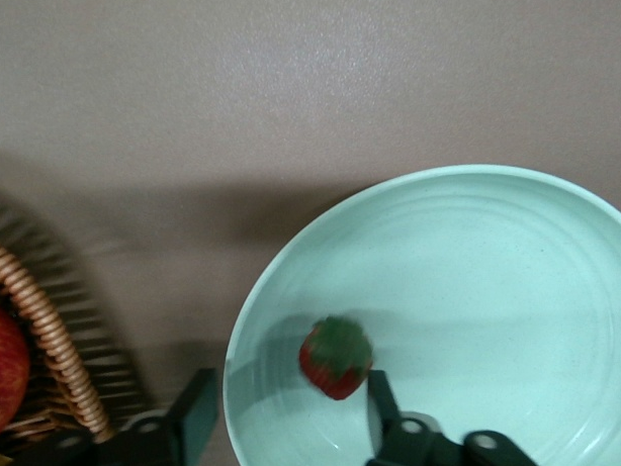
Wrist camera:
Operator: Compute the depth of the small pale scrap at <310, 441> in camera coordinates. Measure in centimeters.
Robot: no small pale scrap in view
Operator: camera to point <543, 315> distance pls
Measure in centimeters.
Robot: approx. 18.1 cm
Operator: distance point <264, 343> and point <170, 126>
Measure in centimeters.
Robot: approx. 10.1 cm
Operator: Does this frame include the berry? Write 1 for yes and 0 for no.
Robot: 1
